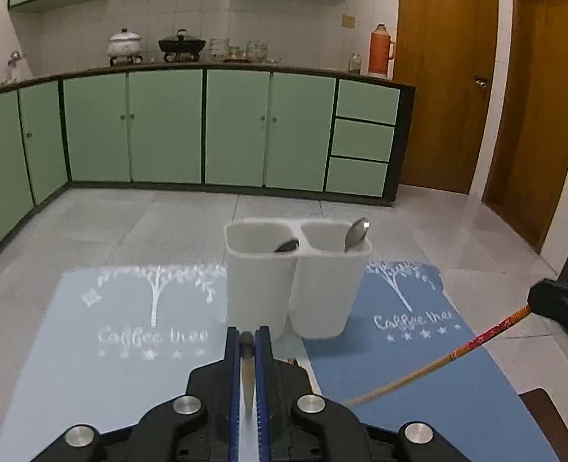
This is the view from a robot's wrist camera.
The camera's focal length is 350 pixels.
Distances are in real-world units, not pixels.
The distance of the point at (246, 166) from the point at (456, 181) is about 1.799 m.
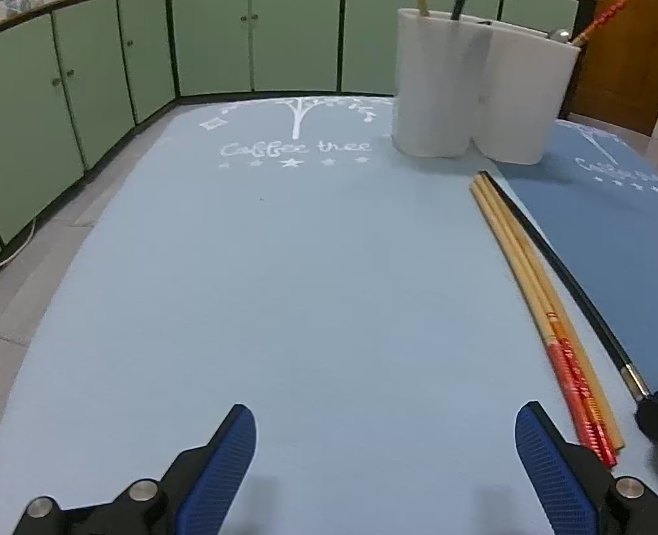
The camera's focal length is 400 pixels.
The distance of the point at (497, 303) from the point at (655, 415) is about 0.103 m.
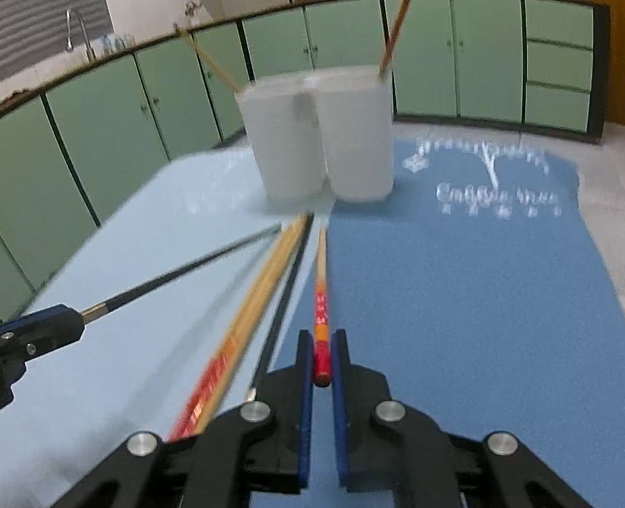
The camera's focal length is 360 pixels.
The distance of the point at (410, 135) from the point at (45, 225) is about 1.793 m.
